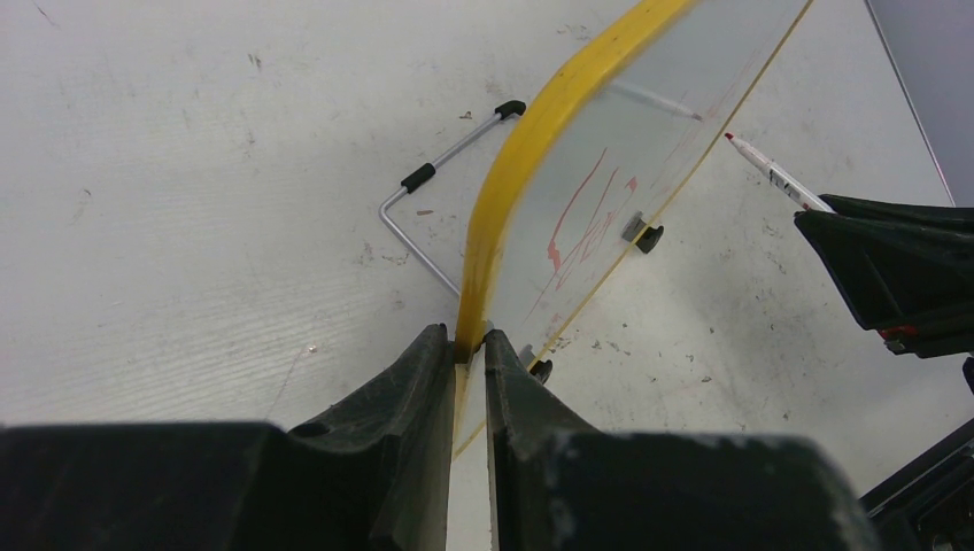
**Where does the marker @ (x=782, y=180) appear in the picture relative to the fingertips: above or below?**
In the picture, the marker @ (x=782, y=180) is above the fingertips.

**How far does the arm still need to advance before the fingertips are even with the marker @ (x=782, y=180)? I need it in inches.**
Approx. 6.7 in.

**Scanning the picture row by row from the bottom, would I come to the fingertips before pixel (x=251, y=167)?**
Yes.

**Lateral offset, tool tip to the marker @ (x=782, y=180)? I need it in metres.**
From here, 0.193 m right.

